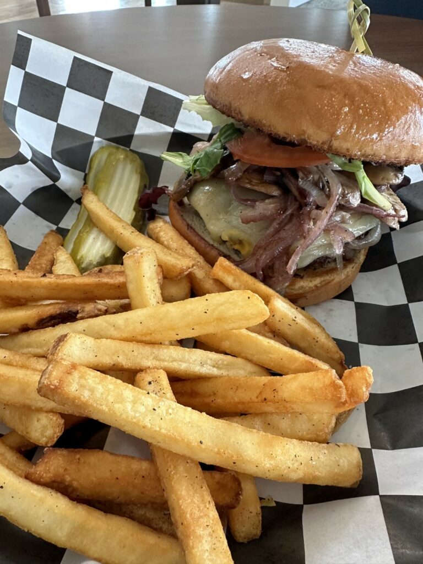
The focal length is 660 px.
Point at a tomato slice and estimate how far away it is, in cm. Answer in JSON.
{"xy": [272, 151], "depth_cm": 30.8}
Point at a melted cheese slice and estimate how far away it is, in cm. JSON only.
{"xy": [250, 234], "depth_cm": 31.9}
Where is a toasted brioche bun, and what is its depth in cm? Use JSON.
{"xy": [301, 282], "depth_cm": 32.2}
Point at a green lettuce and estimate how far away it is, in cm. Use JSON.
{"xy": [205, 155], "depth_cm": 33.4}
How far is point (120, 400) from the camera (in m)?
0.221
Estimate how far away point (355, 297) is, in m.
0.340
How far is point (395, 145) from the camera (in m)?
0.291
